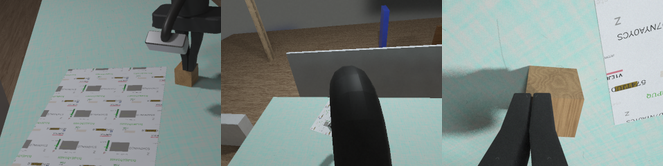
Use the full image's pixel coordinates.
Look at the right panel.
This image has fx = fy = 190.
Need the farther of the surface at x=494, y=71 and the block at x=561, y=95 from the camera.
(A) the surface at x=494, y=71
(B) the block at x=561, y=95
A
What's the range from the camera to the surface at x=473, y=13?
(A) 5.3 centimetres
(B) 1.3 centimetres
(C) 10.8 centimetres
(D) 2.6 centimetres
C
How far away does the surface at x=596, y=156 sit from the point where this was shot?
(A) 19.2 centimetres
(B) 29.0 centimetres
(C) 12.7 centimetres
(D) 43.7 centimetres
A
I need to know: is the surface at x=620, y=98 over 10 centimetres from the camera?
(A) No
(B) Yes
B
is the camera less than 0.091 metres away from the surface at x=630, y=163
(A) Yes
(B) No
B
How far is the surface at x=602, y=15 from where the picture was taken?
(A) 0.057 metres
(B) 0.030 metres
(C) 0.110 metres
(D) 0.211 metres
C
